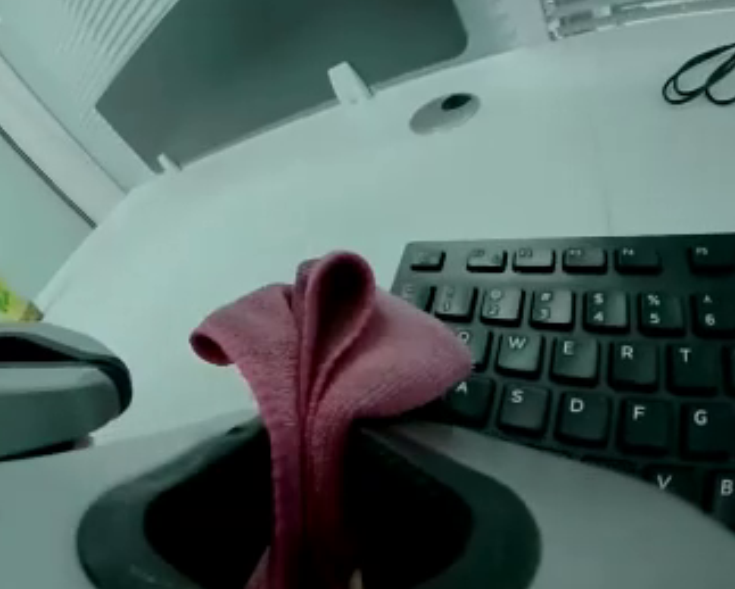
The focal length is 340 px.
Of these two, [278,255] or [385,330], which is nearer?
[385,330]

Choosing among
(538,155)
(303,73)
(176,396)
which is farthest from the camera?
(303,73)

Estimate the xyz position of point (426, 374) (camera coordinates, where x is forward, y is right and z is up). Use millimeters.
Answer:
(103, 18, -24)

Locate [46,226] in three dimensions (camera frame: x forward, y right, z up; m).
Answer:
(1.317, -1.680, 0.304)

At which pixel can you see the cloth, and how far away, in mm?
(319,362), 102 mm

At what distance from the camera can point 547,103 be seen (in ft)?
0.77

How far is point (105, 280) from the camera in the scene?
1.560 feet

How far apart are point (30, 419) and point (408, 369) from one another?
128mm

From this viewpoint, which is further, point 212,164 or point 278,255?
point 212,164

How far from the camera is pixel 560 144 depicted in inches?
7.99

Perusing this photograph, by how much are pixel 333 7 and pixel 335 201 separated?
242 mm

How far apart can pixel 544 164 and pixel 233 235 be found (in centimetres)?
29.2

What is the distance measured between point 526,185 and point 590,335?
4.64 inches

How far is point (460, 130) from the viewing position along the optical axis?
266 millimetres

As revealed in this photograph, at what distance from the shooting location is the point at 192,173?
23.56 inches

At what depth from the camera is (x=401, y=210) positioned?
23.8 centimetres

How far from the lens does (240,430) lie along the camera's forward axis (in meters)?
0.09

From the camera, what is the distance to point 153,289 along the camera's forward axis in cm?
35.3
